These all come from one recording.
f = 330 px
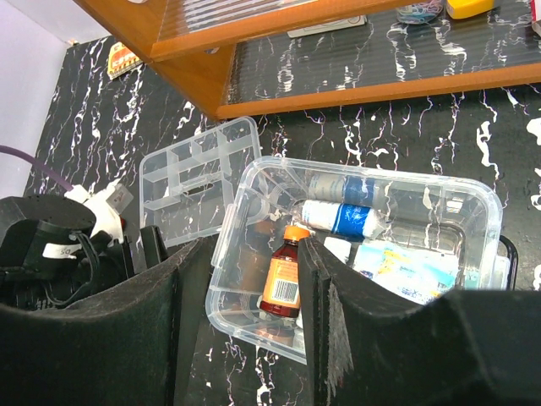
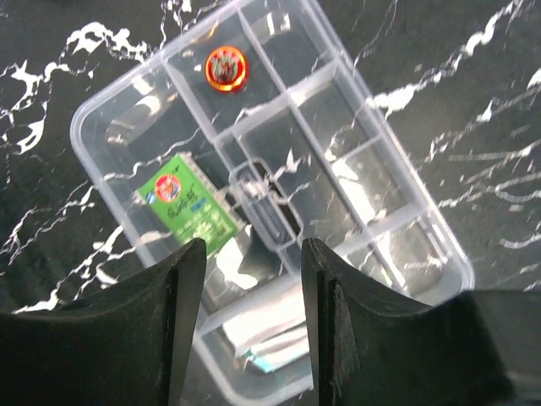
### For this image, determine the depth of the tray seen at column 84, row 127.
Somewhere near 21.4 cm.

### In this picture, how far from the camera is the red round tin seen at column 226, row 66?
I'd estimate 19.2 cm.

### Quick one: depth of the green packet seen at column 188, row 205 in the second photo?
Roughly 18.6 cm from the viewpoint.

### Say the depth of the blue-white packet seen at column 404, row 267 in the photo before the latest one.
32.1 cm from the camera.

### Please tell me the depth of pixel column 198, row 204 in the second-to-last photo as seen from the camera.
The depth is 48.8 cm.

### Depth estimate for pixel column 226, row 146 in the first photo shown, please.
It's roughly 47.8 cm from the lens.

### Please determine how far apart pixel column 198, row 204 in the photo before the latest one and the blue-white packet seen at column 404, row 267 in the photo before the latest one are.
Straight line: 29.6 cm.

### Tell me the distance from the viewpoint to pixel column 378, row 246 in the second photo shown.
Pixel column 378, row 246 in the second photo shown sits about 20.1 cm away.

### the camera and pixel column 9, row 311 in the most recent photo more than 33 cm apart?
Nope

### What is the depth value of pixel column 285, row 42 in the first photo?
50.4 cm from the camera.

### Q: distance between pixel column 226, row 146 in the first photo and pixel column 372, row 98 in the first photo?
Roughly 20.7 cm in a straight line.

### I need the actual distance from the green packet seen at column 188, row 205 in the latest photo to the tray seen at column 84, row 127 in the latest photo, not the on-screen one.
Estimated: 9.5 cm.

